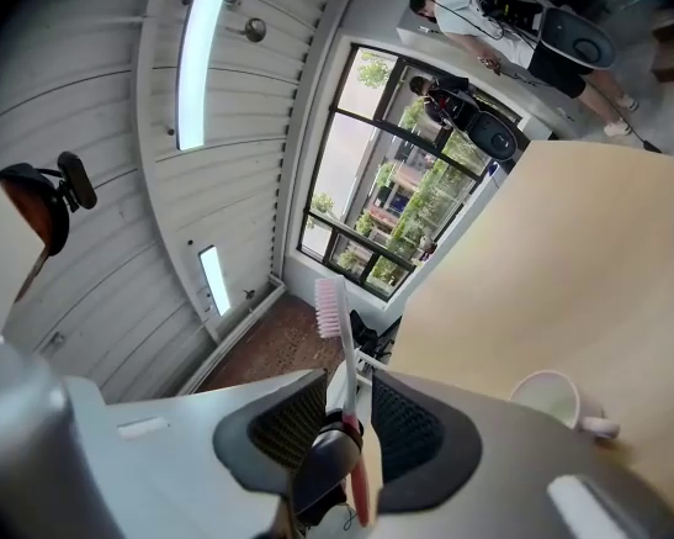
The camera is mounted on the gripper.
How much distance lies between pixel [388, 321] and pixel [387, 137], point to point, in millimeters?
They're about 2996 mm apart.

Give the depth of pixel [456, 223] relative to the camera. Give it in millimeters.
That's 1901 mm.

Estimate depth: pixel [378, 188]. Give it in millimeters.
About 2461 mm from the camera.

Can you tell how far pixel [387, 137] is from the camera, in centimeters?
Depth: 202.6 cm.

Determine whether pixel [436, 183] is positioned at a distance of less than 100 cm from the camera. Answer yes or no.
No.

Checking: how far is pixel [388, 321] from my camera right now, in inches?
133.3 in, roughly.

